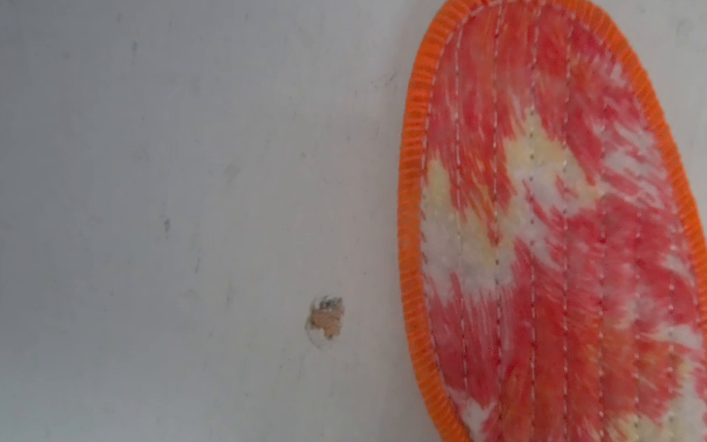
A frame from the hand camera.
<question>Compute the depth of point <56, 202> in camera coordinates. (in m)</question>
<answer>About 0.123 metres.</answer>
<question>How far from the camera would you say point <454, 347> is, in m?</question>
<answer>Roughly 0.093 metres from the viewpoint.</answer>
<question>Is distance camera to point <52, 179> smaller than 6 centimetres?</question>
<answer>No</answer>
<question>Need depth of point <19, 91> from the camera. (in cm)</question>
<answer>Looks like 12.7 centimetres.</answer>
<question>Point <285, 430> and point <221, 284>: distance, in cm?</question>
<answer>Looks like 4.0 centimetres.</answer>
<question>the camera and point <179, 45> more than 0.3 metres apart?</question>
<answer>No</answer>
